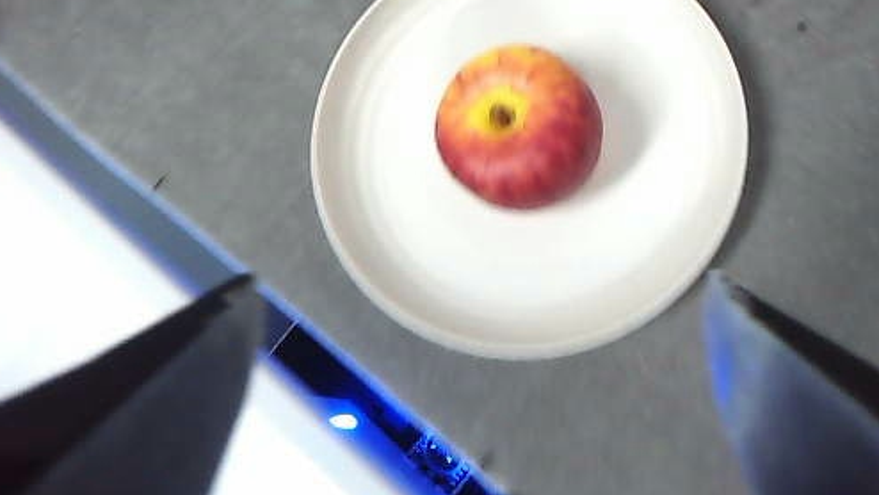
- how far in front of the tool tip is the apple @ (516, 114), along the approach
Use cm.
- Close to 19.1 cm.
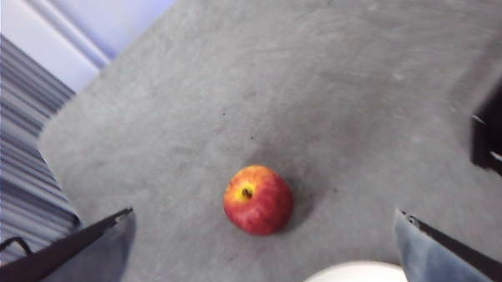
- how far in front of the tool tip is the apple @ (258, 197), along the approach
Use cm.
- Close to 21.8 cm.
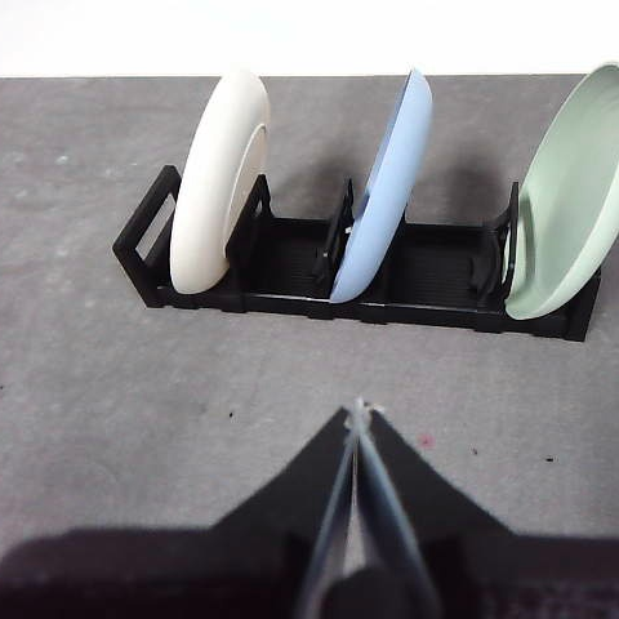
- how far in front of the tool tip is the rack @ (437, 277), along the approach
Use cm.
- Close to 39.3 cm.
